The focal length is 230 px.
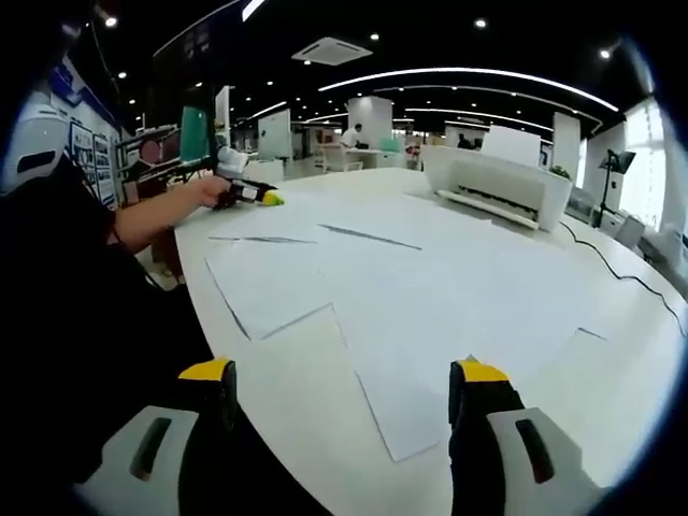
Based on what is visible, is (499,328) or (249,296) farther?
(249,296)

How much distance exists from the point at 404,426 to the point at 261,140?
11.211ft

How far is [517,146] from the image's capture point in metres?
0.54

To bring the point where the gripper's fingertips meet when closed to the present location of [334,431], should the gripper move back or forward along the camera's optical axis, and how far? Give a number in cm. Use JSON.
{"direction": "back", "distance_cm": 2.7}

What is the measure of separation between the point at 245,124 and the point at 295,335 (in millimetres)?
6202

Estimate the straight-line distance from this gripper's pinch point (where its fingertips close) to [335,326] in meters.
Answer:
0.05

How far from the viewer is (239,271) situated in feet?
0.82

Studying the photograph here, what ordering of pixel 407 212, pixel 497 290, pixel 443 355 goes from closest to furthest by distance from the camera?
1. pixel 443 355
2. pixel 497 290
3. pixel 407 212

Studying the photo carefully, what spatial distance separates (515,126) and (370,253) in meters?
7.30

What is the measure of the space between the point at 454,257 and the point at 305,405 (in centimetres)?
25.1

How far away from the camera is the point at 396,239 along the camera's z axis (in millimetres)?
325

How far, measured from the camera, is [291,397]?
0.12m

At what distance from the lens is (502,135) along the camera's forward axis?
57.5cm

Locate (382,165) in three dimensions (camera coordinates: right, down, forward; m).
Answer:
(0.673, -1.666, 3.624)

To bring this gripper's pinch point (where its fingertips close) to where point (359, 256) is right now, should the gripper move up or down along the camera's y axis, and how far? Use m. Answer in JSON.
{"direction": "up", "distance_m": 0.061}

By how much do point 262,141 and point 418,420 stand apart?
11.081 feet

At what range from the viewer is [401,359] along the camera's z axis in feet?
0.48

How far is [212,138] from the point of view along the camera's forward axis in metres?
0.81

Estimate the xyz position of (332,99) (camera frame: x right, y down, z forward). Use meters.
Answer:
(-0.281, -4.344, 4.934)

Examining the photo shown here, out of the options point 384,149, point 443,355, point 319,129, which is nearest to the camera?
point 443,355

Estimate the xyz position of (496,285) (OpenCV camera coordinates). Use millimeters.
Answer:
(176, 28, 216)

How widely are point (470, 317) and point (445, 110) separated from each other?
23.071 feet

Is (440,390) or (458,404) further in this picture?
(440,390)

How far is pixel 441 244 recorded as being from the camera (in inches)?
12.18

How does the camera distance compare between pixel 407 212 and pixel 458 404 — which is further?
pixel 407 212

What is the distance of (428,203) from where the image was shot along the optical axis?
0.52 meters

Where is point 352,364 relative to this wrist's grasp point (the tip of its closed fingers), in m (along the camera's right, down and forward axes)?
(-0.005, 0.016, 0.016)
